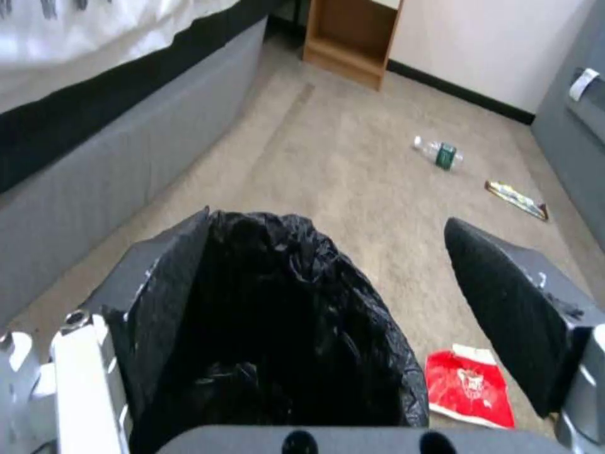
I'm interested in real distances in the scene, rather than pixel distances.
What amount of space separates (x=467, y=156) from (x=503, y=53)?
24.93 inches

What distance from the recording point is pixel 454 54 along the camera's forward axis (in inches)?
62.43

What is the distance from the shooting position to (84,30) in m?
0.347

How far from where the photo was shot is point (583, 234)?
1.022 meters

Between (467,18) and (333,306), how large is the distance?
5.443ft

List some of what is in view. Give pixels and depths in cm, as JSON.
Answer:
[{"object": "black bag liner", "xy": [283, 328], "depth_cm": 33.8}]

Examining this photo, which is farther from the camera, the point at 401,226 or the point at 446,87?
the point at 446,87

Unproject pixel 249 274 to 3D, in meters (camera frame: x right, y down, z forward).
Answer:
(-0.054, 0.037, 0.322)

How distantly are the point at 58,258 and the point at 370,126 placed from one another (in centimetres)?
101.8

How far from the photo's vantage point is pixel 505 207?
1.025 meters

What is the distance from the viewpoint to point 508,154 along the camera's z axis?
1.320 meters

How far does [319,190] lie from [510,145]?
106.8 centimetres

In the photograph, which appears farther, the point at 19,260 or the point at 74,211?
the point at 74,211

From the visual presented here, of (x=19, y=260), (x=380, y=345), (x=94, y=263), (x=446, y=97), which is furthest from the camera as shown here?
(x=446, y=97)

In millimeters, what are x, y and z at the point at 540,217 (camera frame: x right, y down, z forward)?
(808, -23, 1030)

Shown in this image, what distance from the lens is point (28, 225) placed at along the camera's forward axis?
0.413 meters

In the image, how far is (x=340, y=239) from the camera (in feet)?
2.456

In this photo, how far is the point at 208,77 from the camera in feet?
2.419
